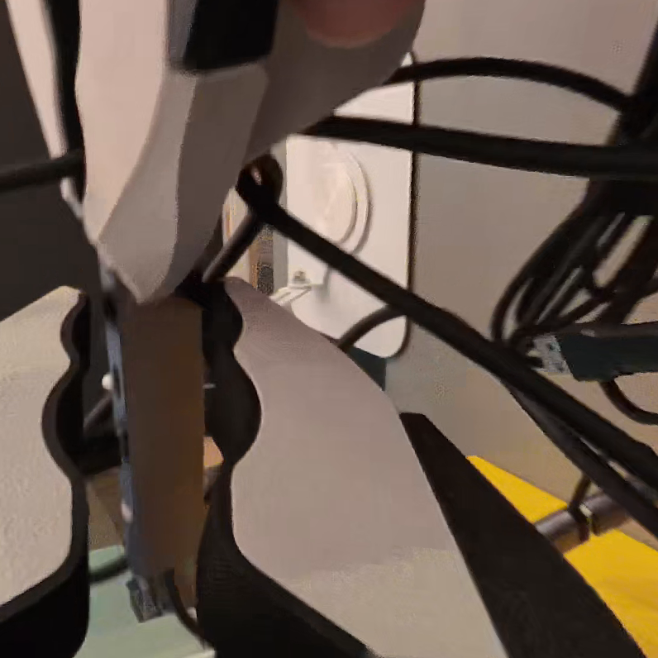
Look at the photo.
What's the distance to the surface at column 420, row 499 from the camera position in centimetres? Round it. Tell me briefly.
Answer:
Approximately 9 cm.
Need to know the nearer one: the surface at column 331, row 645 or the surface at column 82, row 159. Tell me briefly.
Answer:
The surface at column 331, row 645 is the nearer one.
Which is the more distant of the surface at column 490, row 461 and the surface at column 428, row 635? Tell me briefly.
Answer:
The surface at column 490, row 461 sits farther back.
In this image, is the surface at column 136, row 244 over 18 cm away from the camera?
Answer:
no
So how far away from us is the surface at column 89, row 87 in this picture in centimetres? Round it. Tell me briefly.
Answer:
Approximately 9 cm.
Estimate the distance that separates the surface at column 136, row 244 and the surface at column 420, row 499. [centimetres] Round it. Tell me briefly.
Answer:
The distance is about 6 cm.
